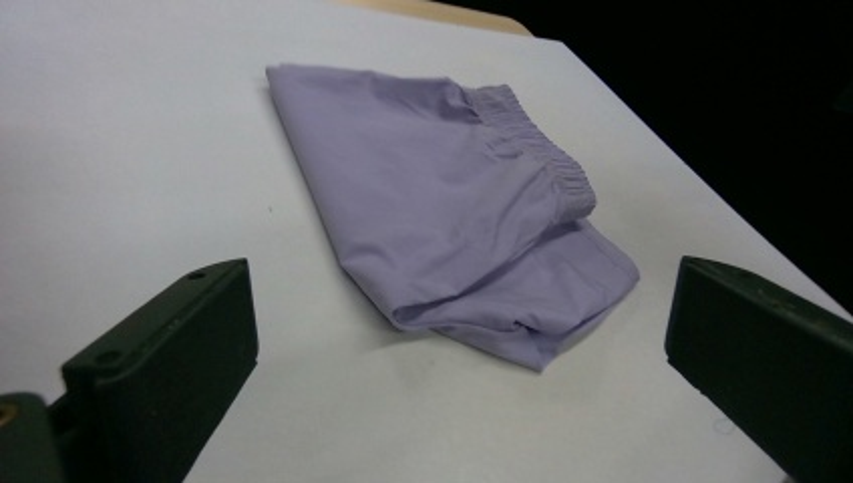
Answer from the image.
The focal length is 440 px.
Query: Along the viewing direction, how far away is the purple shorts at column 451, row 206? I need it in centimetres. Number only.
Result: 27.8
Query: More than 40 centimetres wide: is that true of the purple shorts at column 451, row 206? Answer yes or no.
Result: No.
